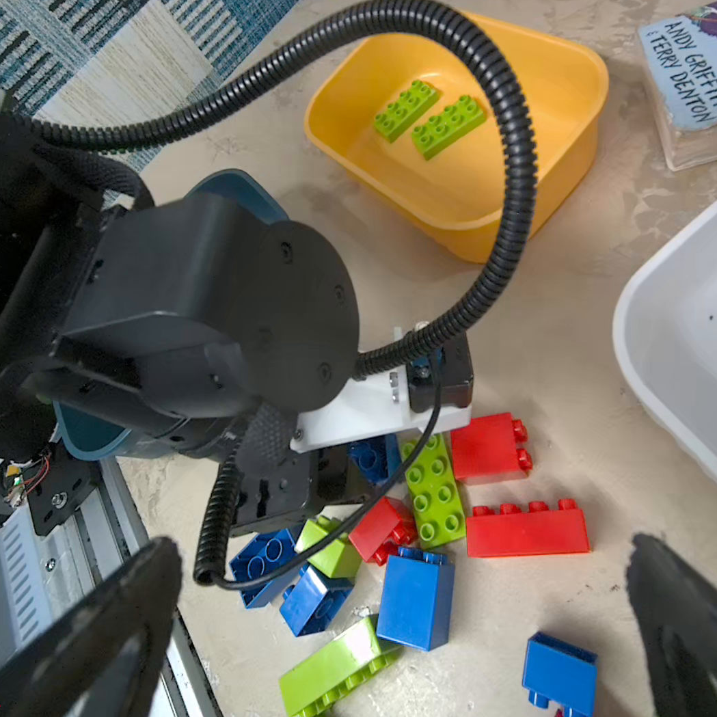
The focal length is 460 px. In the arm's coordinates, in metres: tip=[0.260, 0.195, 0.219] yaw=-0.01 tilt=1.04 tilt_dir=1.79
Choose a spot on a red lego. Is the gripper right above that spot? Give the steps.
Red lego: pixel (505, 533)
Where the gripper would land: (540, 593)
Gap right in the image ~ -0.011 m
Gap up in the image ~ 0.027 m
Image right, in the arm's axes = (cos(yaw), sin(yaw)) = (cos(-0.01), sin(-0.01)) = (1.000, -0.010)
Image up, in the arm's axes = (-sin(yaw), cos(yaw)) = (0.010, 1.000)
Move = gap right * image right + gap up * image up = -0.011 * (1.000, -0.010) + 0.027 * (0.010, 1.000) = (-0.011, 0.027) m
Target = tip + move = (0.260, 0.195) + (-0.011, 0.027) = (0.249, 0.222) m
Length of the move = sqrt((-0.011)**2 + 0.027**2) = 0.029 m
Lined up (within 0.02 m)? 0.029 >= 0.02, so no
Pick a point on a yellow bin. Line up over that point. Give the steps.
Yellow bin: pixel (445, 191)
Where the gripper would land: (540, 593)
Gap right in the image ~ -0.041 m
Gap up in the image ~ 0.291 m
Image right, in the arm's axes = (cos(yaw), sin(yaw)) = (cos(-0.01), sin(-0.01)) = (1.000, -0.010)
Image up, in the arm's axes = (-sin(yaw), cos(yaw)) = (0.010, 1.000)
Move = gap right * image right + gap up * image up = -0.041 * (1.000, -0.010) + 0.291 * (0.010, 1.000) = (-0.038, 0.291) m
Target = tip + move = (0.260, 0.195) + (-0.038, 0.291) = (0.222, 0.486) m
Length of the move = sqrt((-0.038)**2 + 0.291**2) = 0.293 m
Already lined up (within 0.02 m)? 0.293 >= 0.02, so no
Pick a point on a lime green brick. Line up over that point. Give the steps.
Lime green brick: pixel (419, 98)
Where the gripper would land: (540, 593)
Gap right in the image ~ -0.060 m
Gap up in the image ~ 0.402 m
Image right, in the arm's axes = (cos(yaw), sin(yaw)) = (cos(-0.01), sin(-0.01)) = (1.000, -0.010)
Image up, in the arm's axes = (-sin(yaw), cos(yaw)) = (0.010, 1.000)
Move = gap right * image right + gap up * image up = -0.060 * (1.000, -0.010) + 0.402 * (0.010, 1.000) = (-0.056, 0.403) m
Target = tip + move = (0.260, 0.195) + (-0.056, 0.403) = (0.204, 0.598) m
Length of the move = sqrt((-0.056)**2 + 0.403**2) = 0.407 m
Already lined up (within 0.02 m)? 0.407 >= 0.02, so no
